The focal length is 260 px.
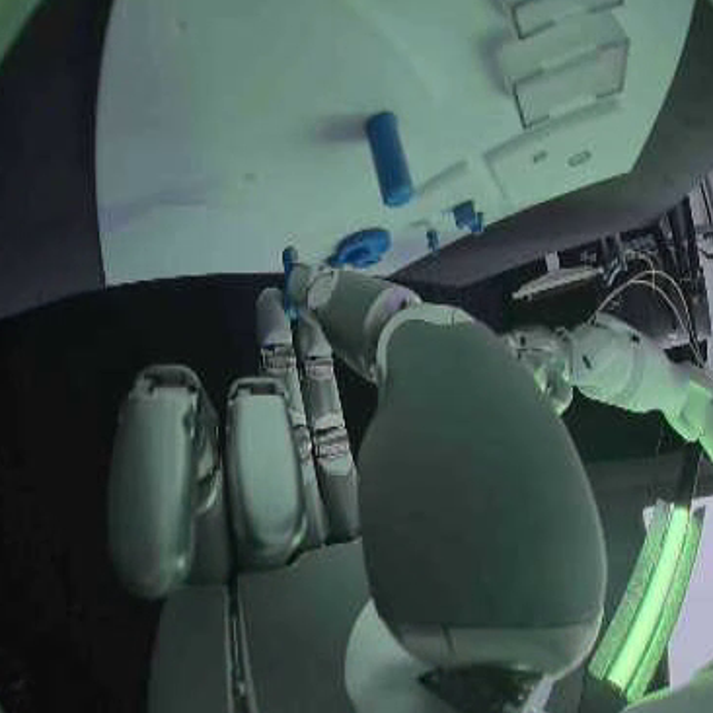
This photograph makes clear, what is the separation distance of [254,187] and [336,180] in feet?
0.18

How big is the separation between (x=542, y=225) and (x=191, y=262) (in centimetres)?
46.4

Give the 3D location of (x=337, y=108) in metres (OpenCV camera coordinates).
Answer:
(-0.010, -0.098, 0.109)

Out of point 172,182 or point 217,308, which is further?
point 217,308

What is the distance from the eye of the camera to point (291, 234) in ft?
0.71

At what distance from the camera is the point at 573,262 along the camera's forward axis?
3.693ft

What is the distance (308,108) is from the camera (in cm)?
10.4

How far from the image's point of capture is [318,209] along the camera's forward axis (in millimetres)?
192

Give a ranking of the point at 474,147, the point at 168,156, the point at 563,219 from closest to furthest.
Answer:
the point at 168,156 < the point at 474,147 < the point at 563,219

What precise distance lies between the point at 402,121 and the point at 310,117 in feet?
0.17

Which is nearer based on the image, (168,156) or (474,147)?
(168,156)

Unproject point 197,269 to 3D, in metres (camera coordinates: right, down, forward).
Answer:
(-0.144, -0.066, 0.212)

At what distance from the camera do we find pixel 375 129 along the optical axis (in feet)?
0.38

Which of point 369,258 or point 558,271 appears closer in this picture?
point 369,258

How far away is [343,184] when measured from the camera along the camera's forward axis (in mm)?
170

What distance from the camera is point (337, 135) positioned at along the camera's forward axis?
0.415ft

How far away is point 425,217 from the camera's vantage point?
250mm

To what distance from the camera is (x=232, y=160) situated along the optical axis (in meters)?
0.12

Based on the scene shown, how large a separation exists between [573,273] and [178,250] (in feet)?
5.34

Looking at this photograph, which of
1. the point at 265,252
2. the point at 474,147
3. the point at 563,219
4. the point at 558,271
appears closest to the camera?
the point at 474,147

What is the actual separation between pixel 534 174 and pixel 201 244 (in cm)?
28.5

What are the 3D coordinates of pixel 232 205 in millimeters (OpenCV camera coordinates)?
(-81, -80, 152)
